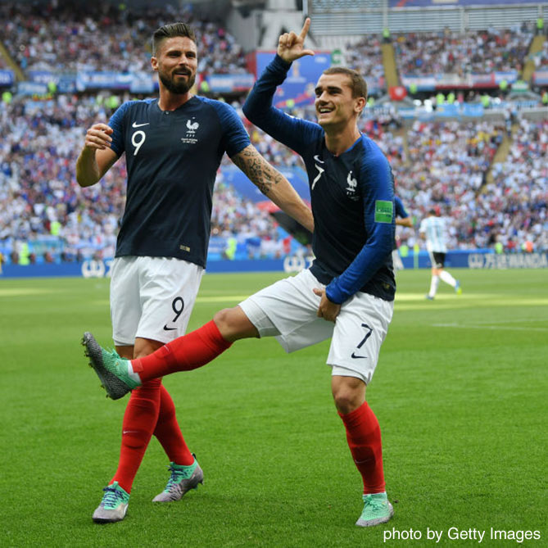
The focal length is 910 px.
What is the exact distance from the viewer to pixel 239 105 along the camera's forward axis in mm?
51500

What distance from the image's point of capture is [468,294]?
2356 cm

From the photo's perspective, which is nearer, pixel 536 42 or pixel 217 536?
pixel 217 536

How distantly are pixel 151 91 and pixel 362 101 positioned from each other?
1824 inches

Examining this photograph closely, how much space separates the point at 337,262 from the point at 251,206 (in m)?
39.6

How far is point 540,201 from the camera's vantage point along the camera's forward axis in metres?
45.8

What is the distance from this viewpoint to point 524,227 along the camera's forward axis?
4488 cm

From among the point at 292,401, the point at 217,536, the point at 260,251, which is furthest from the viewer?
the point at 260,251

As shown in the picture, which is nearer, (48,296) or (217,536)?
(217,536)

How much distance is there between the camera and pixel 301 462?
19.1 ft

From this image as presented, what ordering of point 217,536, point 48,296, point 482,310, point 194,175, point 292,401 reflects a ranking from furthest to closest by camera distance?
1. point 48,296
2. point 482,310
3. point 292,401
4. point 194,175
5. point 217,536

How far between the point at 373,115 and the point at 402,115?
6.27ft

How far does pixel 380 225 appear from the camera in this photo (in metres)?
4.48

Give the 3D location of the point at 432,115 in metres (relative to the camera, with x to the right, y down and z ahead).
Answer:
(9.11, -9.15, 52.47)

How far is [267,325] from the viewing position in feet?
15.5

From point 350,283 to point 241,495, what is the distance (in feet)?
4.69

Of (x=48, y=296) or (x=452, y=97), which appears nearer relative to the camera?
(x=48, y=296)

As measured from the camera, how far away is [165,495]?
503cm

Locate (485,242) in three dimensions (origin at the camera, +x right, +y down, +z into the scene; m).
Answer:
(10.39, -1.57, 44.78)

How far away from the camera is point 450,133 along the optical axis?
168 ft

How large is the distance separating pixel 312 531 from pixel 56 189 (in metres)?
38.7

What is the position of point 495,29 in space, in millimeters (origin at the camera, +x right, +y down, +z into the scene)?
(14334, -15874, 59031)

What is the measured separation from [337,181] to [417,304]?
52.7 feet
